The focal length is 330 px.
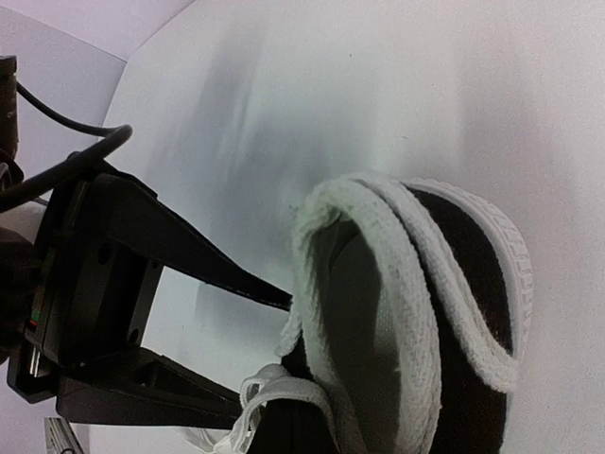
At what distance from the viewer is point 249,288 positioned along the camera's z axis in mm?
115

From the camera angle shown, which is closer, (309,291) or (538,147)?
(309,291)

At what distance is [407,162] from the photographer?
0.142 meters

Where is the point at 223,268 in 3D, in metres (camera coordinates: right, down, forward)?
(-0.026, 0.014, 0.113)

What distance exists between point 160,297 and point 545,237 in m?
0.265

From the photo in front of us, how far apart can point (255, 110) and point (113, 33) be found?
47.8 centimetres

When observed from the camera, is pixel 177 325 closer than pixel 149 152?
Yes

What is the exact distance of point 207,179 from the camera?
0.788ft

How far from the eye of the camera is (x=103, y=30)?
452 millimetres

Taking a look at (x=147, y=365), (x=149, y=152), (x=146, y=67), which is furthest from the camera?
(x=146, y=67)

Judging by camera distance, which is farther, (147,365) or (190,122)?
(190,122)

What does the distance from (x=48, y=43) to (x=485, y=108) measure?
700 mm

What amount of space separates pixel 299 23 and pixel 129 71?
1.464 feet

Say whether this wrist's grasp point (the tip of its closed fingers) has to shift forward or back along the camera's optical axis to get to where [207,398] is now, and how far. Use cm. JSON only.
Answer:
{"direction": "forward", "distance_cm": 3.0}

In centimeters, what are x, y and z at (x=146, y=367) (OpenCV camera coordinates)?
(-6.6, 6.2, 12.5)

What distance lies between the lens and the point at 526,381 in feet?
0.297

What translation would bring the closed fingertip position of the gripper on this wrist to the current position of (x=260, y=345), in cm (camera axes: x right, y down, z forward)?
(-1.9, 1.4, 8.0)

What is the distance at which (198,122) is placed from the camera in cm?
27.1

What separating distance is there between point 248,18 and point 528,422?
355 mm

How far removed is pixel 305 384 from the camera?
0.085 meters

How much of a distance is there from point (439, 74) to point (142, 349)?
0.198m

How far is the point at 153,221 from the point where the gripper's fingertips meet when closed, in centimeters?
7.4

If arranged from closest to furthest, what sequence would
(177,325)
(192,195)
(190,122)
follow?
(177,325) < (192,195) < (190,122)

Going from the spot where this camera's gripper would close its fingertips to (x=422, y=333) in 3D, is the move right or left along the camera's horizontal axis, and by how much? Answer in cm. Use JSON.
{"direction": "right", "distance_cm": 2.3}

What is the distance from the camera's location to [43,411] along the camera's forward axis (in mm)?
439

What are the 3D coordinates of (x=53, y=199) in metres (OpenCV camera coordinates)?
(-0.095, -0.011, 0.103)

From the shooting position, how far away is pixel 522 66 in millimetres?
111
